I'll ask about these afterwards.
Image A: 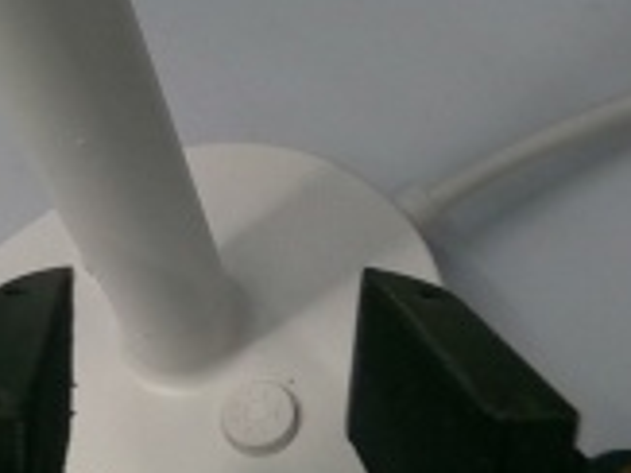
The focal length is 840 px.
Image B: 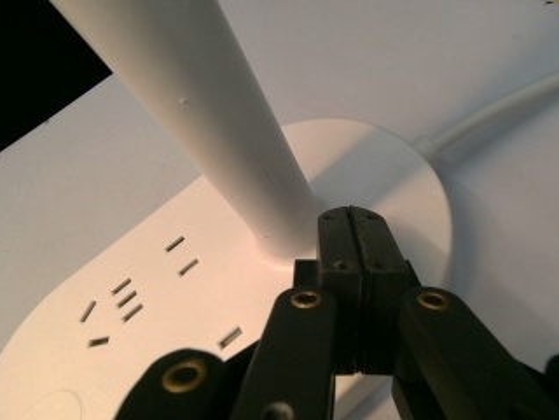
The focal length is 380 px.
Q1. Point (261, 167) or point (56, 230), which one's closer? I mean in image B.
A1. Point (261, 167), by the look of it.

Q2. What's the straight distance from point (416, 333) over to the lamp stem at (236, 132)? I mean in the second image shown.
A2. ~0.052 m

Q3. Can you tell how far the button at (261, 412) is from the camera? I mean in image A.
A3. It's 0.158 m away.

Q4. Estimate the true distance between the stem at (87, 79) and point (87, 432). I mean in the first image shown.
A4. It's about 0.083 m.

